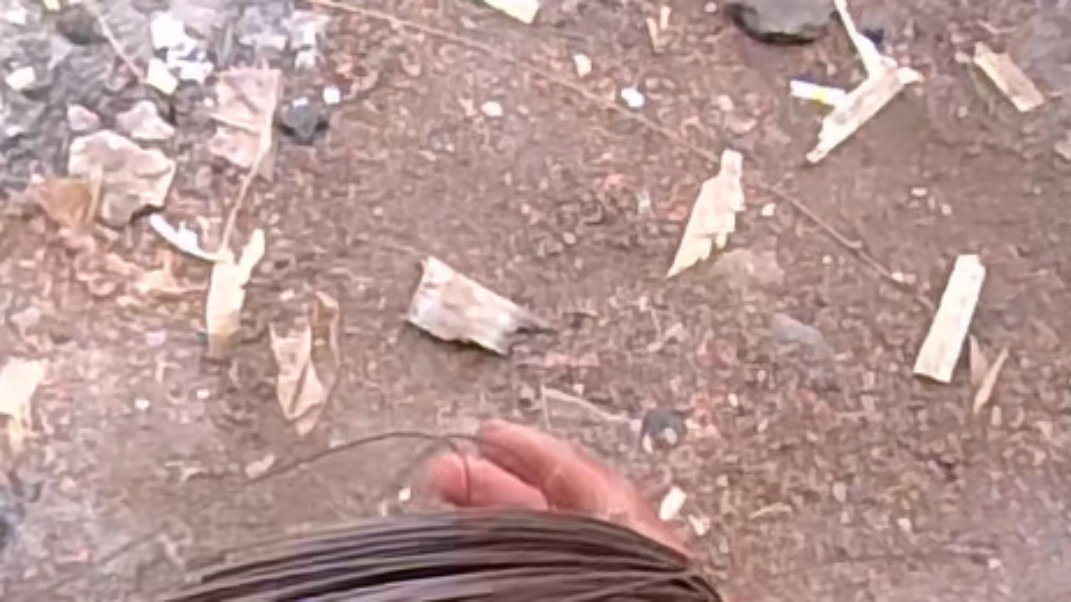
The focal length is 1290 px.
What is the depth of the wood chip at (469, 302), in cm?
70.8
